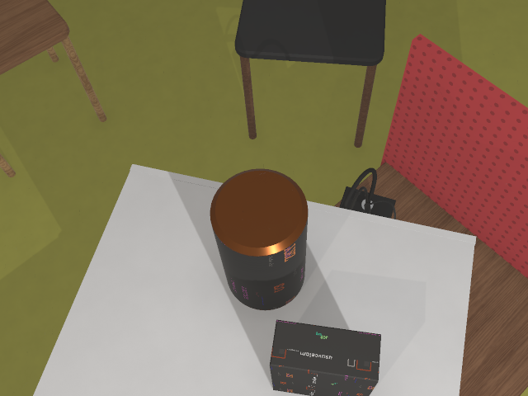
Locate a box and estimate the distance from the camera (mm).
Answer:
(323,360), 373 mm

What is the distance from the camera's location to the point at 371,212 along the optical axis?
1.078 metres

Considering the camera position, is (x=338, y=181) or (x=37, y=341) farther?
(x=338, y=181)

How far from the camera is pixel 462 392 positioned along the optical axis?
3.487ft

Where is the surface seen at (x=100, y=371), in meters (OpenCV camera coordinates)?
(-0.130, 0.138, 0.461)

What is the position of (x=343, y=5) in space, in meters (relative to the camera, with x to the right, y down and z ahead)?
(0.243, -0.588, 1.777)

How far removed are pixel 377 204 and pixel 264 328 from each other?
2.151ft

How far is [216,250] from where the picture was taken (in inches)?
19.96

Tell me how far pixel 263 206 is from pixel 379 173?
0.940 metres

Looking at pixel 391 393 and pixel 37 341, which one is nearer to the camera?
pixel 391 393

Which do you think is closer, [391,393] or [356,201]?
[391,393]

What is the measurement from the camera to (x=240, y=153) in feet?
6.841

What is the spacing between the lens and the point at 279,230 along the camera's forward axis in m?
0.379

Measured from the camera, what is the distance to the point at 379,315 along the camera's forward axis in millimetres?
473

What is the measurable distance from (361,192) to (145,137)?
1226 mm

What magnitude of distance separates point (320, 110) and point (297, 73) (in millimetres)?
197

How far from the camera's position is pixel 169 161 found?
208.1 cm

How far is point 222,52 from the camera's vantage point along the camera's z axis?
2.316 metres
